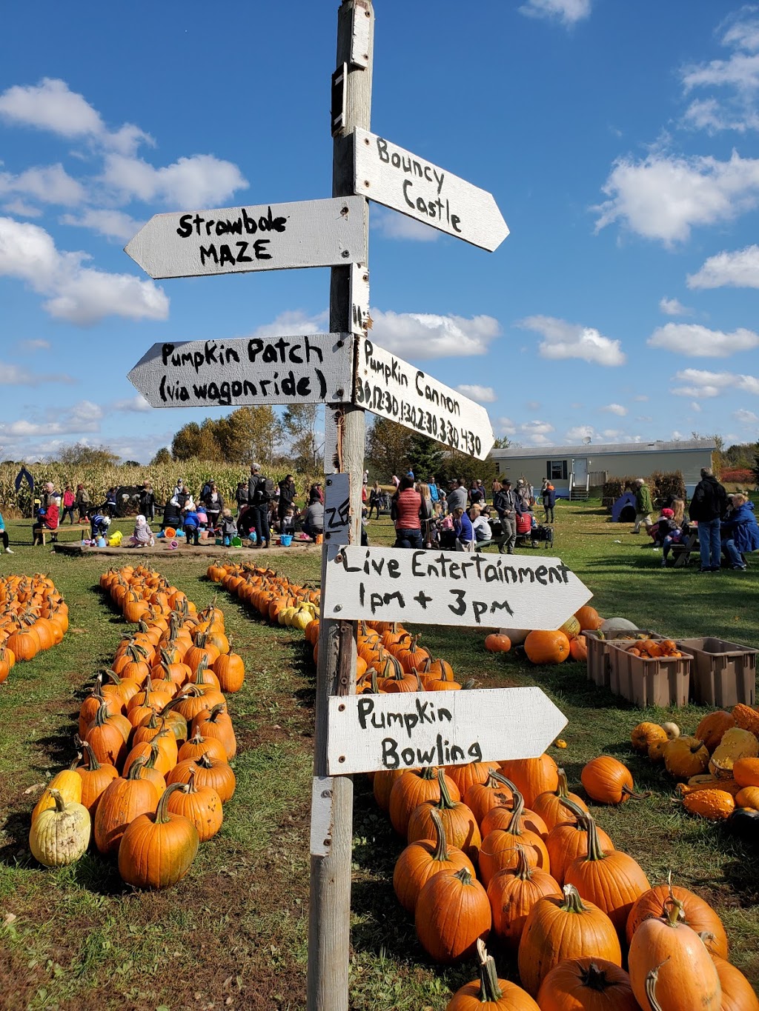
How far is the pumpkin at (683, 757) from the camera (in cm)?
452.0
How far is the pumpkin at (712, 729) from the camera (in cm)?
471.1
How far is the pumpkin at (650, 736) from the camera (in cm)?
497.7
